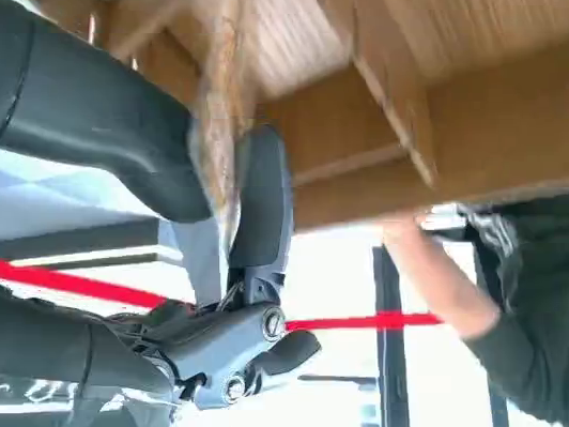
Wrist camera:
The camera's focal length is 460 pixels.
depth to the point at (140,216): 317.5 cm
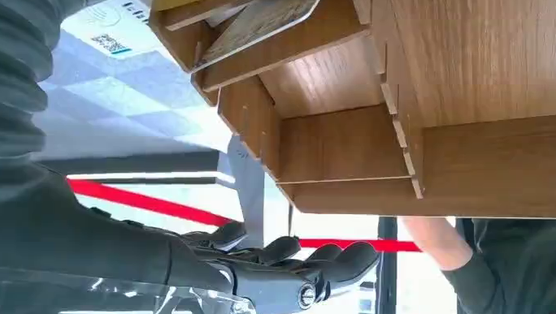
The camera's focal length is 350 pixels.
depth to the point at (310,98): 24.2 cm
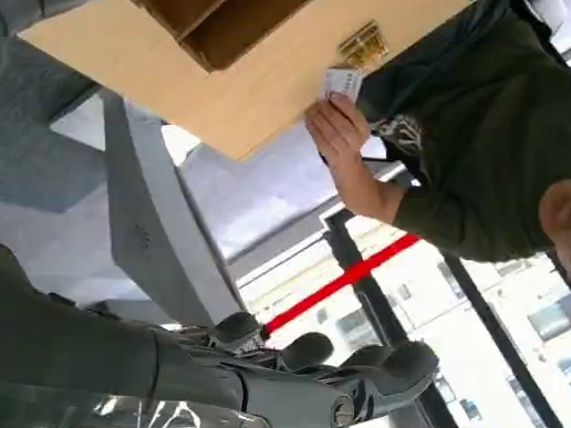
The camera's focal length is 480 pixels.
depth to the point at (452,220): 87.7 cm
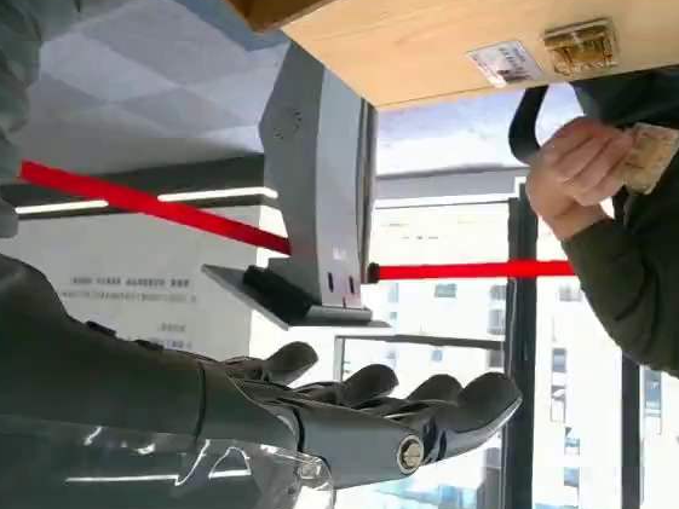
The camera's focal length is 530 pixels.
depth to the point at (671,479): 259.7 cm
